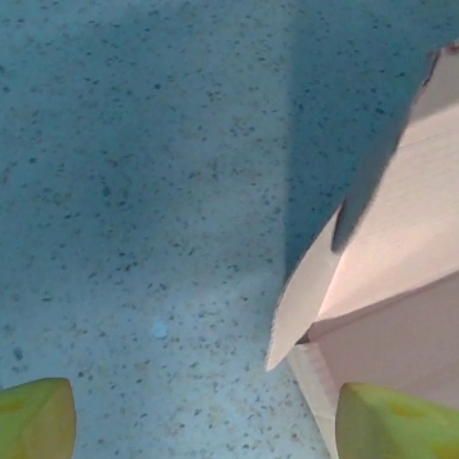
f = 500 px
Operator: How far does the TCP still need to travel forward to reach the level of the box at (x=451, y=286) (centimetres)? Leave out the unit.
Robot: 14.8
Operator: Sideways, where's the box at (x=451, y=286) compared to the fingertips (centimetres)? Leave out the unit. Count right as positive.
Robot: 12.6
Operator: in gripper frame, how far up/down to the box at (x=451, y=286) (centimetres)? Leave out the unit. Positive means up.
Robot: -7.2
